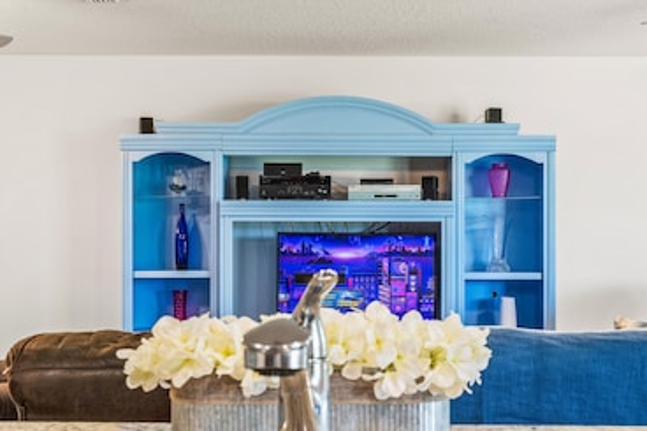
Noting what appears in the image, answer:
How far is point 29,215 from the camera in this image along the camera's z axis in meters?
5.20

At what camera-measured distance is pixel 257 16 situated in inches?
169

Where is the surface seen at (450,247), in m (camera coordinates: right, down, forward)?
(0.75, 0.19, 4.78)

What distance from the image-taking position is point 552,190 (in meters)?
4.89

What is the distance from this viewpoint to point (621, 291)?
5.21 metres

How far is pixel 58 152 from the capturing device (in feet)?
17.1

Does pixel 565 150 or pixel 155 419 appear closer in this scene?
pixel 155 419

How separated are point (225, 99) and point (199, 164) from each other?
49 centimetres

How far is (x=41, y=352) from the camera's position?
5.90 feet

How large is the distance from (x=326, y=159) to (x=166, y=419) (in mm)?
3453

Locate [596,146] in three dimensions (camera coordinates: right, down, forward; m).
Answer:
(1.76, -0.44, 5.25)

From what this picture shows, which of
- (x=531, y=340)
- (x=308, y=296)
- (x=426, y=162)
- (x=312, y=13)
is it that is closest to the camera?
(x=308, y=296)

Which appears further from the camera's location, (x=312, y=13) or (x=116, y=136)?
(x=116, y=136)

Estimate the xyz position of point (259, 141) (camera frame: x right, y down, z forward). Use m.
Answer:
(-0.38, -0.44, 4.84)

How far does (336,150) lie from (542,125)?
4.60 feet

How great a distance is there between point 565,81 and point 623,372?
12.4 feet

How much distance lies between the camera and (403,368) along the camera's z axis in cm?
102

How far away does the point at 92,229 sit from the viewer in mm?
5208

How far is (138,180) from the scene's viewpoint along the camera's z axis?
16.4ft

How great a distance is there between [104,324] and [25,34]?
1844 mm

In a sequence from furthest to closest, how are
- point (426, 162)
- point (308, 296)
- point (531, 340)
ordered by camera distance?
point (426, 162) > point (531, 340) > point (308, 296)

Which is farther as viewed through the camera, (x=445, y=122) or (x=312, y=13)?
(x=445, y=122)

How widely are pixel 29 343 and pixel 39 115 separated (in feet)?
12.1
